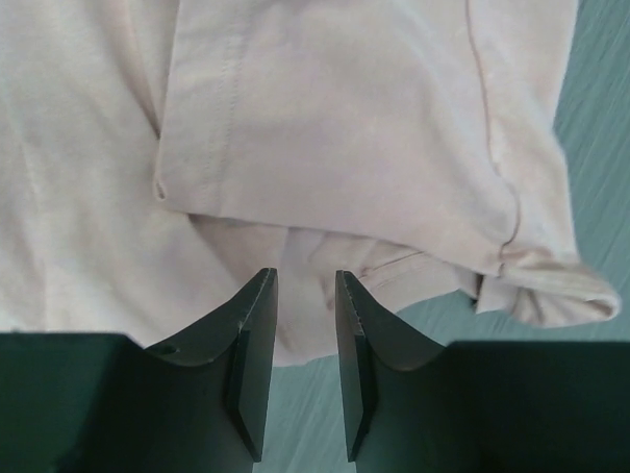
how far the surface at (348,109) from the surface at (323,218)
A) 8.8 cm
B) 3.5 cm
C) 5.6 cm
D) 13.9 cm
C)
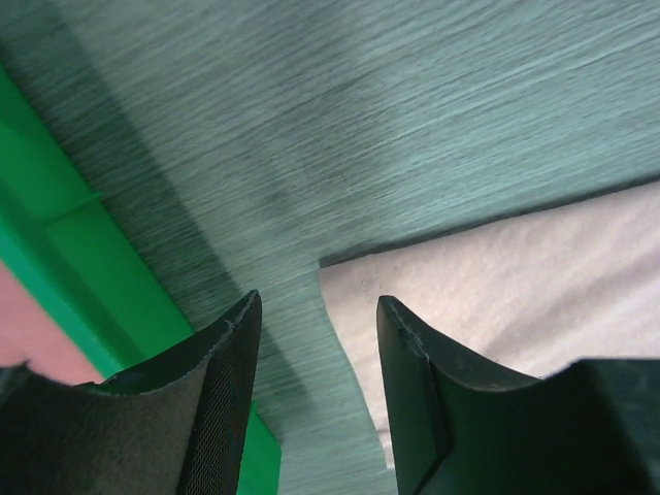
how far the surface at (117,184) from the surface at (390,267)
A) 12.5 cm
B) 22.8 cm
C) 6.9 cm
A)
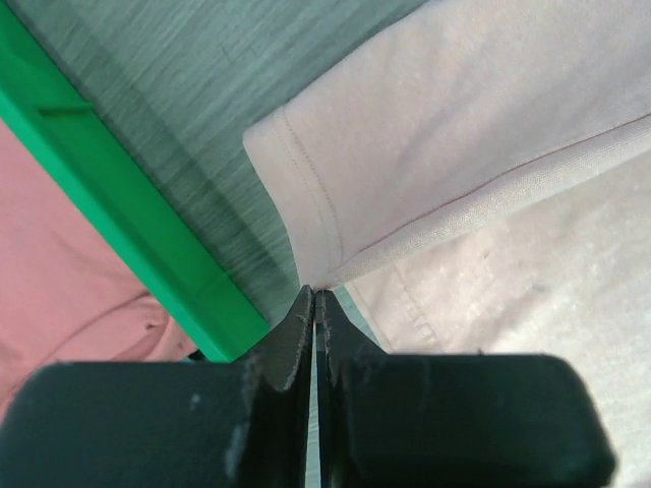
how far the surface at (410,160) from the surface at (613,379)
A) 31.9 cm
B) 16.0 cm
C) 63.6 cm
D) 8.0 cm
B)
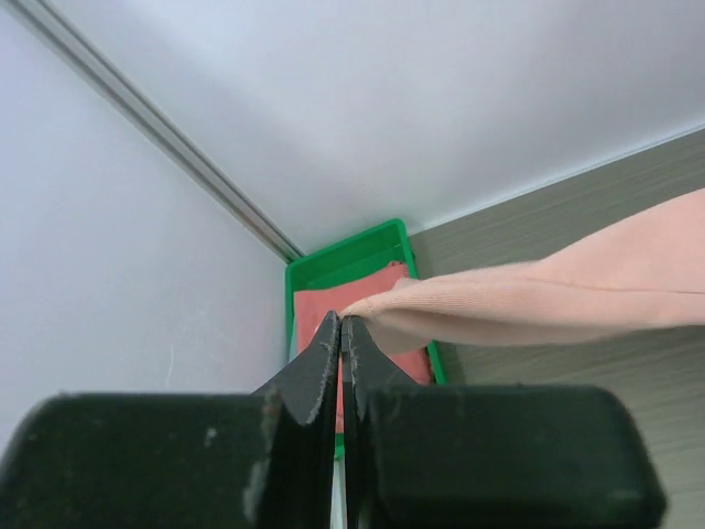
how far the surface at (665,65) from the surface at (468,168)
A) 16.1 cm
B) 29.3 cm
B)
